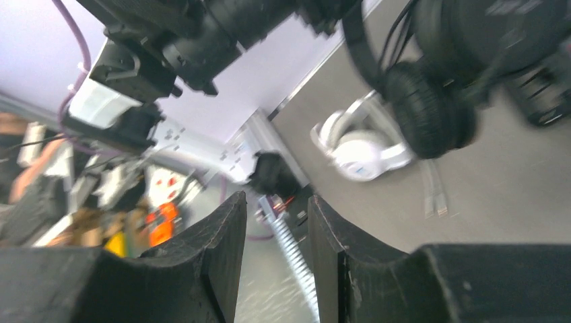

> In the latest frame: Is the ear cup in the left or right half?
right
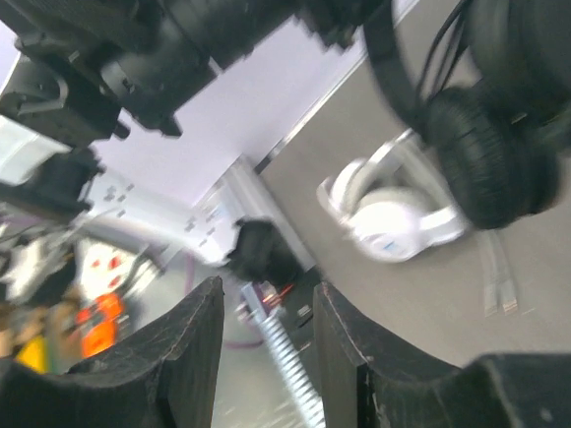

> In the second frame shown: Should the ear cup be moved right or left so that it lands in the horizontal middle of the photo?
left
